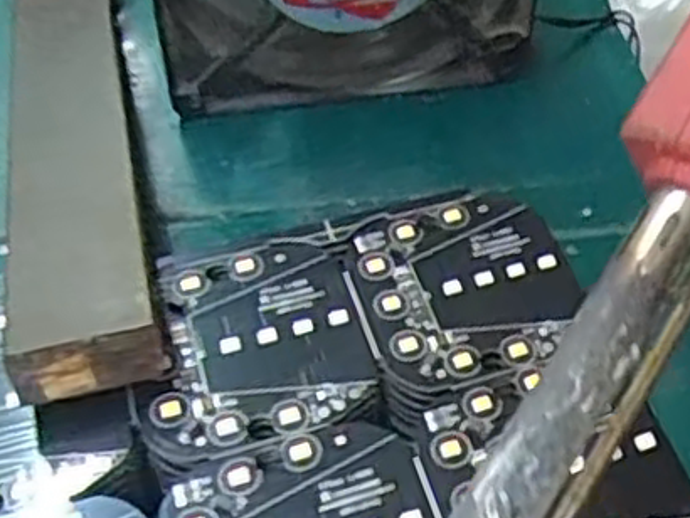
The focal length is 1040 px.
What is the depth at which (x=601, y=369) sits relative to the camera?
6.65 inches

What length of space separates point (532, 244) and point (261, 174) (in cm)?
10.2

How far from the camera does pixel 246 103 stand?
345 mm

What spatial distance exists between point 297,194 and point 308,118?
34 mm

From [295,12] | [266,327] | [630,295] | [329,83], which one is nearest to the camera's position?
[630,295]

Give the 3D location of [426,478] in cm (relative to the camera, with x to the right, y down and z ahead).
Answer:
(1.8, 4.6, 22.5)

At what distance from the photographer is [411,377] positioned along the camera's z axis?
0.793 feet

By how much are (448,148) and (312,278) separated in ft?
0.32

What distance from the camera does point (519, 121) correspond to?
0.35 meters

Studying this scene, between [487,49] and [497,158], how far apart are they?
0.04m

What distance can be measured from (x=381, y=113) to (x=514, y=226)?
9.6 centimetres

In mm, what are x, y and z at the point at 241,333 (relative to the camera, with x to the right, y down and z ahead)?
(-23, 17, 249)

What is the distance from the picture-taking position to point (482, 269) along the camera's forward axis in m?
0.26

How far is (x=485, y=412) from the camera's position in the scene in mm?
234

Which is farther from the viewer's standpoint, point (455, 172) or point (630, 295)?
point (455, 172)

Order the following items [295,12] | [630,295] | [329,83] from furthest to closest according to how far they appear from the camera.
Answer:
1. [329,83]
2. [295,12]
3. [630,295]

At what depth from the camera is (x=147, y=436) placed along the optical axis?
0.23 metres

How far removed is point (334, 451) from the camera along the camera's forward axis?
230mm

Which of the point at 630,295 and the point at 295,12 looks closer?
the point at 630,295

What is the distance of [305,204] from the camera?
322mm

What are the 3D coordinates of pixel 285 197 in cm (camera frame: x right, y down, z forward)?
(-1.8, -1.9, 32.5)

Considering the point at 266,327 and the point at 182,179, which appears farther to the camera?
the point at 182,179

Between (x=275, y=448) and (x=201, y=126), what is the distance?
14.5 cm
